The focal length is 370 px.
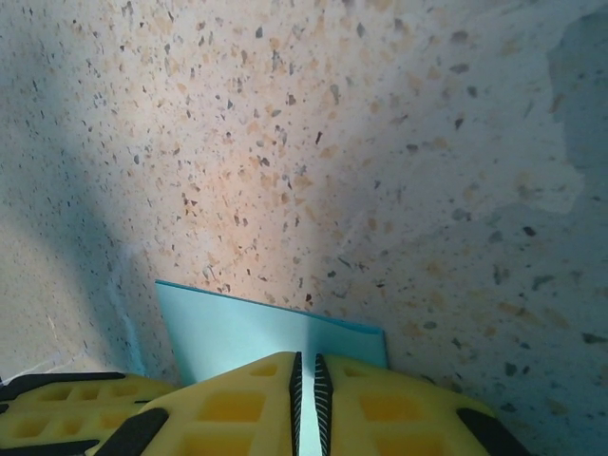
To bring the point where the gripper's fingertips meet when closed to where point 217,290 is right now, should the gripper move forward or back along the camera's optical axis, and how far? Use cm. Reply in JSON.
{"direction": "forward", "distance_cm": 2.1}

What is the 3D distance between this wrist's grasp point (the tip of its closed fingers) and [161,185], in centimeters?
7.2

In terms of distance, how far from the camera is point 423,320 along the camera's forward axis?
0.07 metres

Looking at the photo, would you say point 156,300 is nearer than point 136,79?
No

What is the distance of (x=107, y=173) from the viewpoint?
139 mm

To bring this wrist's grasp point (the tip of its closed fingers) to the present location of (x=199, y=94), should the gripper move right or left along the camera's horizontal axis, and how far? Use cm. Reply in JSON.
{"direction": "left", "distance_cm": 2.8}

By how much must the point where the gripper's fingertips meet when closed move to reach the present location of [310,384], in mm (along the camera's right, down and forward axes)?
(0, 6, 6)

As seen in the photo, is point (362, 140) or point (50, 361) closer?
point (362, 140)

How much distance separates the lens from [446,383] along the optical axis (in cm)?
7.3

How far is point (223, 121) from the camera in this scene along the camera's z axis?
92 millimetres

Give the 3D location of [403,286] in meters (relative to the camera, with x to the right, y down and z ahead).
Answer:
(0.019, 0.011, 0.073)

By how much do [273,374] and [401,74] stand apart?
2.42 inches

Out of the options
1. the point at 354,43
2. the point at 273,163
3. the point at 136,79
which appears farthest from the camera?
the point at 136,79

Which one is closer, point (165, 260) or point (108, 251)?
point (165, 260)

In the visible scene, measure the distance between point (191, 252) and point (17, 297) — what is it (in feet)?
0.90

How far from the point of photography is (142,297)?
0.15 meters

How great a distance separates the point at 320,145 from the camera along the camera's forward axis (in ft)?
0.25

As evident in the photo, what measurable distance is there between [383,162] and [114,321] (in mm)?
161

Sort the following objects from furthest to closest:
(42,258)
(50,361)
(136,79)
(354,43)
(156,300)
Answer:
(50,361) > (42,258) > (156,300) > (136,79) > (354,43)

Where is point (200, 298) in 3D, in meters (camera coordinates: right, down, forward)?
(-0.034, 0.022, 0.121)

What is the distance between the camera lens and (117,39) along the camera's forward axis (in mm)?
111

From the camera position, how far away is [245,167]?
0.09 meters

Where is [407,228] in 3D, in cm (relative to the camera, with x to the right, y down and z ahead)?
(1.9, -0.1, 6.9)

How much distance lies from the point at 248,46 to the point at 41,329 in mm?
295

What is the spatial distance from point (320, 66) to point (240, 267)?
5.7 centimetres

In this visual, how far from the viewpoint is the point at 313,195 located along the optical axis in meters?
0.08
